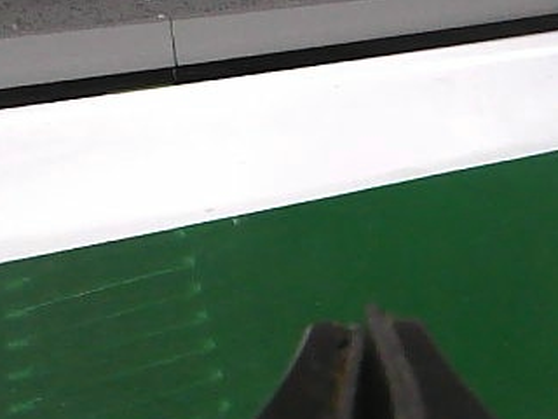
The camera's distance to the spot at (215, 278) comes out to three hundred eighty-two millimetres.
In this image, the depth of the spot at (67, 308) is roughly three hundred seventy-four millimetres.
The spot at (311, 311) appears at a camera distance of three hundred seventy millimetres.
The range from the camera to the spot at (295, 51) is five hundred eighty-nine millimetres.
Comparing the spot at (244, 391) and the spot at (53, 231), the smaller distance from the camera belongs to the spot at (244, 391).
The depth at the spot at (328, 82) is five hundred seventy-seven millimetres.
